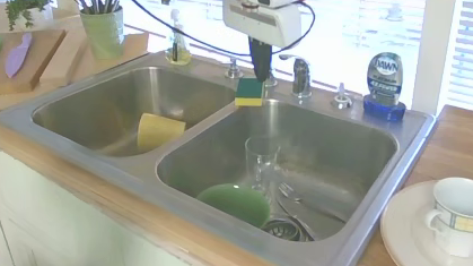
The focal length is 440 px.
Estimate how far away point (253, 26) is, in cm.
83.1
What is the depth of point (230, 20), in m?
0.889
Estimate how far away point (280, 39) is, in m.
0.775
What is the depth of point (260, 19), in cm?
81.0
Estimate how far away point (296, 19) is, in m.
0.766
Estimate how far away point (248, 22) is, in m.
0.838
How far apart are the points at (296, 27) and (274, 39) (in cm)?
4.5
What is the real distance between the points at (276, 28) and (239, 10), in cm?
11.2
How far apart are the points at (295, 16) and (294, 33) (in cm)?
2.9
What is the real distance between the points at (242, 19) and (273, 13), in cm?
11.6
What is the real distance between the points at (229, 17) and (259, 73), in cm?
12.7
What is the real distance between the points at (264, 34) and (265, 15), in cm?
3.7
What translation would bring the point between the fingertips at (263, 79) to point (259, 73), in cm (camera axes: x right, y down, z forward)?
-1.0, -1.3, -1.6
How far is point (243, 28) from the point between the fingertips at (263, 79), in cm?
11.3
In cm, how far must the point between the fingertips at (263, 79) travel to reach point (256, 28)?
12.1
